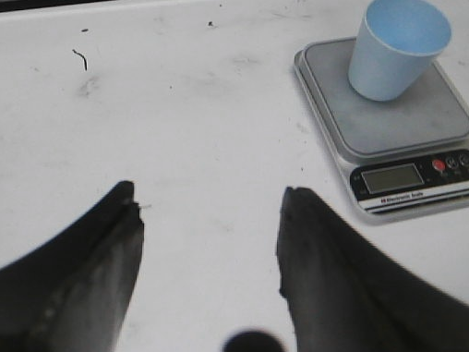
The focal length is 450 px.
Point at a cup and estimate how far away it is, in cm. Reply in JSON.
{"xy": [405, 30], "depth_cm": 42.0}
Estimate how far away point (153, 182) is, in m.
0.418
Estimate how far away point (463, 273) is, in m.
0.390
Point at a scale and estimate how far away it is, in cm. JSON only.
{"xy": [409, 157], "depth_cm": 43.0}
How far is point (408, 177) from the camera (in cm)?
41.6
